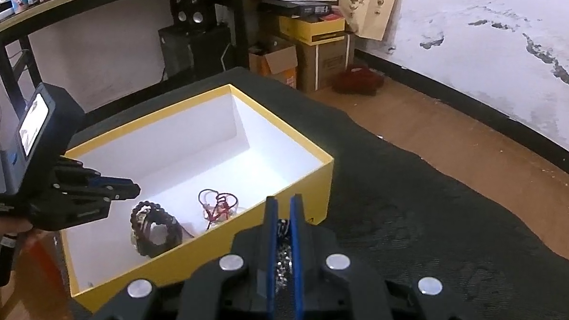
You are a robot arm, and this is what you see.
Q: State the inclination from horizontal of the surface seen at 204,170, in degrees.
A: 3°
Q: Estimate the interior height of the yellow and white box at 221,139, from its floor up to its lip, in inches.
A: 4.1 in
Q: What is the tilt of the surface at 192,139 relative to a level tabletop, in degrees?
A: 90°
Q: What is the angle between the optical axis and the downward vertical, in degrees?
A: 48°
